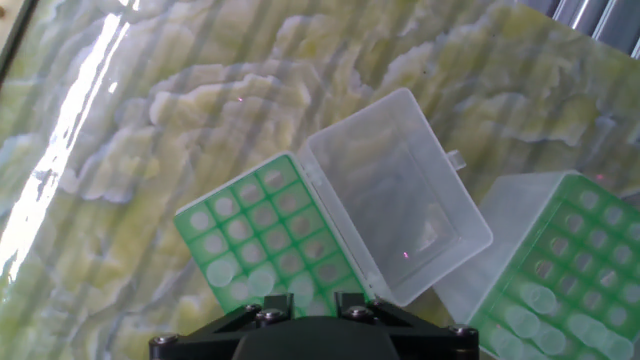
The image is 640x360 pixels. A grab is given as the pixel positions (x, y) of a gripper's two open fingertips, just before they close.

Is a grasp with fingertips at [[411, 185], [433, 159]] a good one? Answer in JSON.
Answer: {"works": false, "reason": "misses"}

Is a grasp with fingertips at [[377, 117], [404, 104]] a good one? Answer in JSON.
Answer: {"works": false, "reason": "misses"}

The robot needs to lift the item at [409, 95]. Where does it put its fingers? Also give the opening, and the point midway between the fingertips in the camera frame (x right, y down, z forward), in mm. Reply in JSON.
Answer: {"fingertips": [[404, 122], [430, 106]], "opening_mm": 27, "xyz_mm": [84, -54, 400]}

